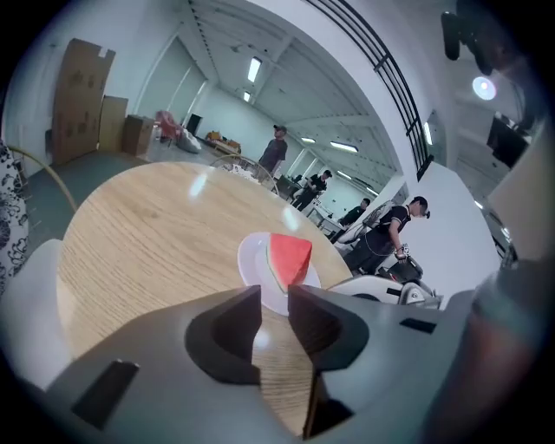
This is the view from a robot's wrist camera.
Q: Distance of the point at <271, 297> from the lens (cm)?
A: 15 cm.
Q: Pick the nearer of the point at <335, 163> and the wedge at <289, 257>.
A: The wedge at <289, 257>.
Q: What depth would a depth sensor at the camera report for the point at <170, 165> (cm)?
A: 25 cm.
Q: Compute the depth of the point at <387, 157> in camera coordinates. Use cm.
A: 244 cm.
Q: Judging from the image, how far is the point at <186, 122> from the wedge at <289, 257> (cm)?
A: 656 cm.
Q: How much distance lies between the point at <214, 194> and the point at <281, 274>, point to point (cm)?
A: 21 cm.
Q: The point at <271, 297> is how far from the point at <335, 163> (cm)?
A: 631 cm.
Q: Say which is nearer to the lens: the point at <214, 194> or the point at <281, 274>.
A: The point at <281, 274>.
